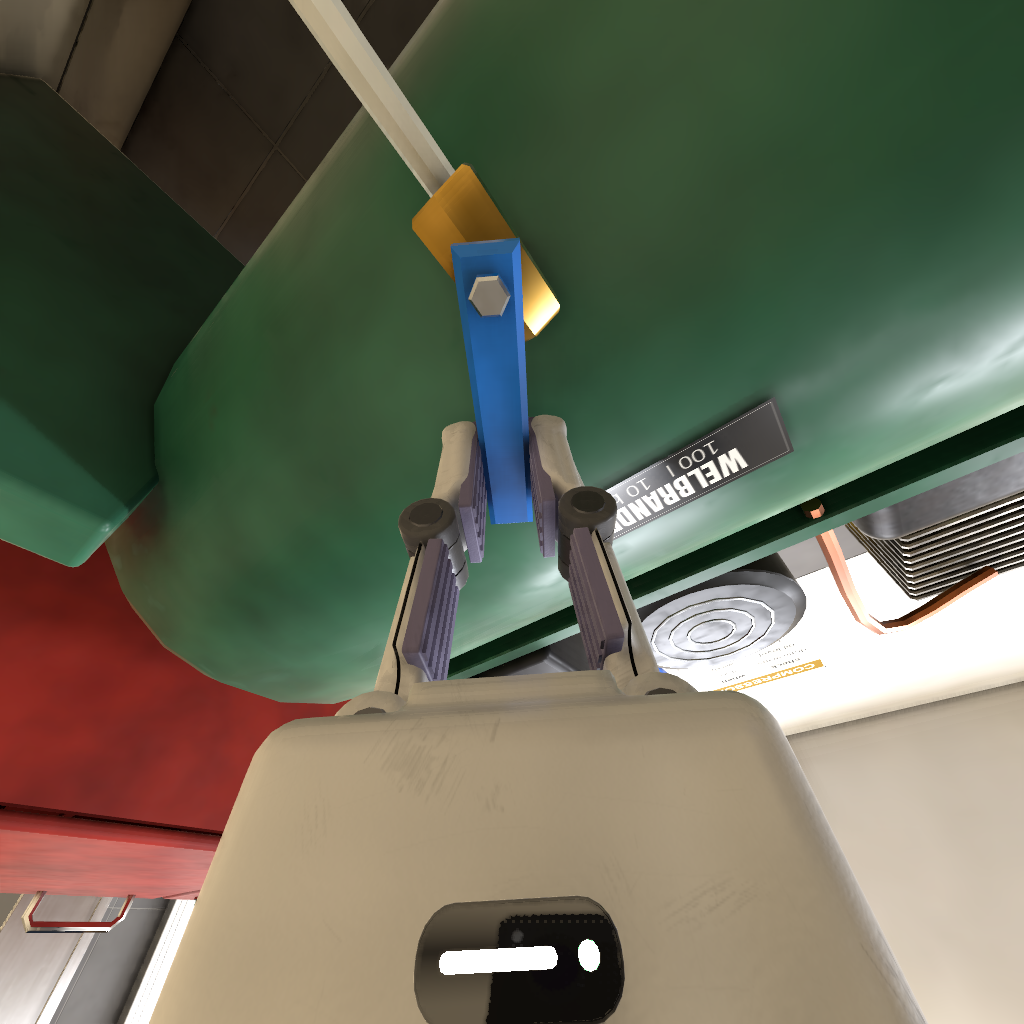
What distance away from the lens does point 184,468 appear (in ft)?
0.860

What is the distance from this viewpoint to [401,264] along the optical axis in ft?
0.590

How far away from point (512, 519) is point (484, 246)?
0.281 feet

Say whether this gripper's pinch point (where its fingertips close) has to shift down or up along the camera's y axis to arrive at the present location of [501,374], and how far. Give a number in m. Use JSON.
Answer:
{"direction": "up", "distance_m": 0.025}

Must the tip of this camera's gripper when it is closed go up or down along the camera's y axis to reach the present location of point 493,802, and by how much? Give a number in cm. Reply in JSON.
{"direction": "down", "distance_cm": 4.7}

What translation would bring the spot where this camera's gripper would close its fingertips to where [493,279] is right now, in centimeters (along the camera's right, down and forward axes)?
(-0.3, -4.0, -4.3)

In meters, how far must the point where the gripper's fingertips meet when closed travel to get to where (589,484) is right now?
0.076

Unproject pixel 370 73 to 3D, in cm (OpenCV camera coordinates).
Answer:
(-3.6, -11.1, 10.2)

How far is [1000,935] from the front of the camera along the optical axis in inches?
54.34

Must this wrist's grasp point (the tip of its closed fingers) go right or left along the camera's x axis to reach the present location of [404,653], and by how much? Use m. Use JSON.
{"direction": "left", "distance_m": 0.019}

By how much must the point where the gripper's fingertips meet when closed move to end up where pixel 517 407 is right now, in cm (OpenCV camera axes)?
(0.3, -1.7, -1.7)

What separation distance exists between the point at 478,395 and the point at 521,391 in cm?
1.2

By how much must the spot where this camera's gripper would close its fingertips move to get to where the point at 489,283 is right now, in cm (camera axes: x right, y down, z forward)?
(-0.4, -3.9, -4.3)

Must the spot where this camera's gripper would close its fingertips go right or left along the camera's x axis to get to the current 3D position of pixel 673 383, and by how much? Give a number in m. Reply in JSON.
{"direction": "right", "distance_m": 0.069}

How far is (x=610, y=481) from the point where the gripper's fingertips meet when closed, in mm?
82

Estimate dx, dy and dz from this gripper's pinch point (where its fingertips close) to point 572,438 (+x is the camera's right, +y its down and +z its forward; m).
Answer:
(0.030, -0.021, 0.051)

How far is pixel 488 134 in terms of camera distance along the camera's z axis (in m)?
0.158

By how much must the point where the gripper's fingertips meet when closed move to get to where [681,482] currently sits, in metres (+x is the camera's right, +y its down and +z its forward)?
(0.085, -0.001, 0.063)

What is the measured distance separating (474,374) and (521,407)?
0.055 ft

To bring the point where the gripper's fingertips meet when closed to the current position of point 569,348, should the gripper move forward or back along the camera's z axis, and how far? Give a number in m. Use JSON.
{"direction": "forward", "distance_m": 0.031}
